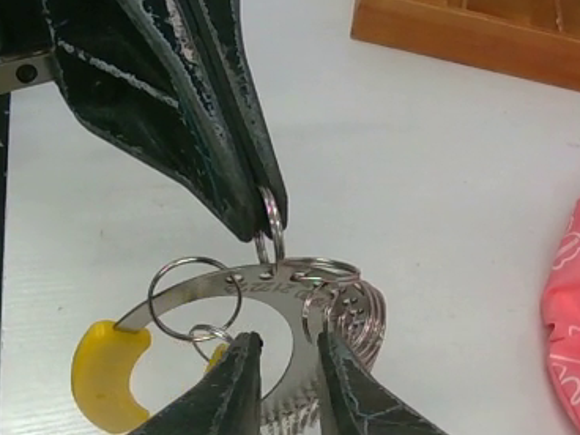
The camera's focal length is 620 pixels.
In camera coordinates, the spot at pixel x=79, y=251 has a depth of 391 millimeters.
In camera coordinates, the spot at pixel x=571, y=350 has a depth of 377 millimeters.
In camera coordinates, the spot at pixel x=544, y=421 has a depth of 368 millimeters.
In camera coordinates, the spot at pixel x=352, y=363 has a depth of 117 millimeters.
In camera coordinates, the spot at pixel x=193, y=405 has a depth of 95 millimeters.
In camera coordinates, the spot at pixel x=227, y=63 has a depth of 147 millimeters.
